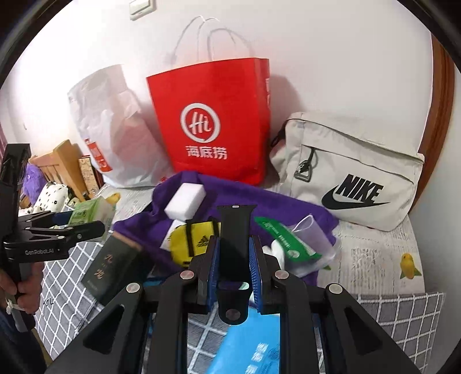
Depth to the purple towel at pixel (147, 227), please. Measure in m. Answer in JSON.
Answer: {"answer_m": 0.325}
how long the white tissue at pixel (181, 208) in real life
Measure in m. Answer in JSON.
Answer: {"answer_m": 0.085}
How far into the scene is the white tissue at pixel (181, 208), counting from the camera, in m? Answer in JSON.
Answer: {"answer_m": 0.322}
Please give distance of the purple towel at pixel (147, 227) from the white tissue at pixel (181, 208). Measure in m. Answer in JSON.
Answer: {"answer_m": 0.087}
